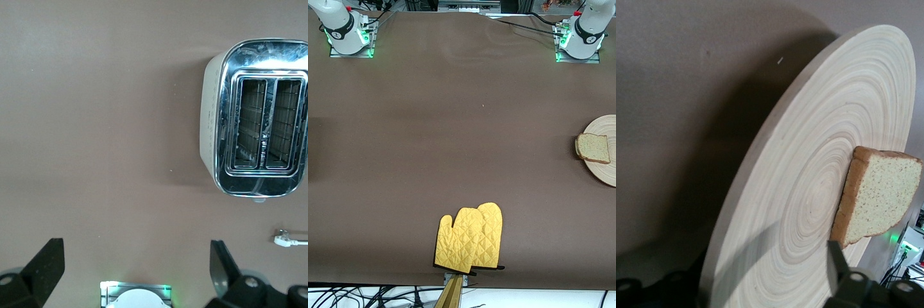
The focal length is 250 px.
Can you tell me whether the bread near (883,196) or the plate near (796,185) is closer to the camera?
Of the bread near (883,196) and the plate near (796,185), the shallower in depth is the plate.
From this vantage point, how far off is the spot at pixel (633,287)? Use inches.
From the look of it, the spot at pixel (633,287) is 4.2 inches from the camera.
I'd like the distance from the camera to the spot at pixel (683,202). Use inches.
In camera coordinates, the spot at pixel (683,202) has a depth of 5.1 inches.
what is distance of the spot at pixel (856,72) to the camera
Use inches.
Along the camera's viewing axis, the spot at pixel (856,72) is 6.6 inches out.
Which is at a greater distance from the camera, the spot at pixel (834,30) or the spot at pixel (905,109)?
Depth comparison of the spot at pixel (834,30) and the spot at pixel (905,109): the farther is the spot at pixel (905,109).
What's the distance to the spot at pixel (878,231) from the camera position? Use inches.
The camera sees the spot at pixel (878,231) at a depth of 12.0 inches.
